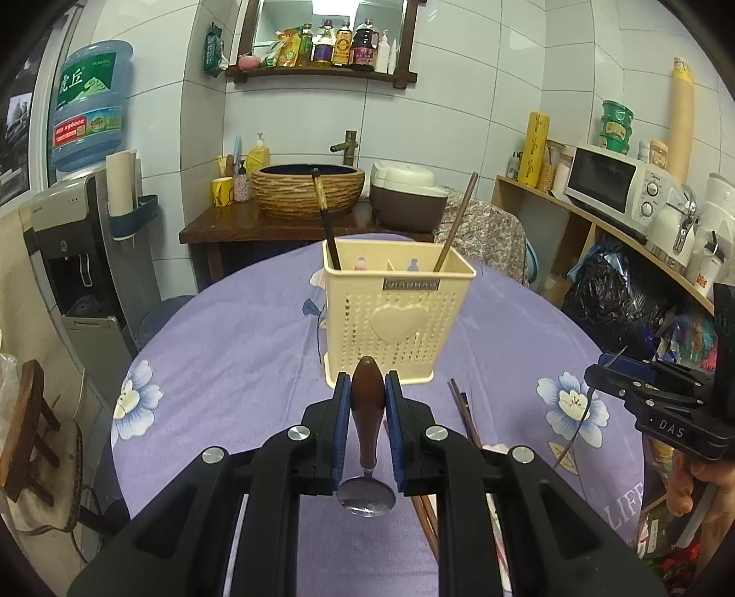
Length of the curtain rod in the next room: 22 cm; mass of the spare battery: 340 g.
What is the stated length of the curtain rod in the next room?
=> 22 cm
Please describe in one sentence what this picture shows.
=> A gripper holds a spoon with a brown handle over a table covered in a purple floral cloth, on which a cream perforated basket and several sticks or utensils rest, in a tiled kitchen area.
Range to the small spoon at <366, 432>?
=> 11.8 cm
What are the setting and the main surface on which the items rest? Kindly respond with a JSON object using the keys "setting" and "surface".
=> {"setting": "indoor kitchen or dining area with white tiled walls", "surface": "table covered with a purple floral cloth"}
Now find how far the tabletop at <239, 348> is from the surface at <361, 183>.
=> 69.7 cm
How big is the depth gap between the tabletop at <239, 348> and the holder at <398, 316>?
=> 7.8 cm
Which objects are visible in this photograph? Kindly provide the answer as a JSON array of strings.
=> ["spoon with a brown handle", "cream perforated basket", "purple floral tablecloth", "chopsticks or thin sticks", "black and blue gripper", "water dispenser with a large bottle", "woven-look round basin", "faucet", "rice cooker", "white microwave", "shelf with bottles", "mirror", "wooden chair", "black plastic bag"]
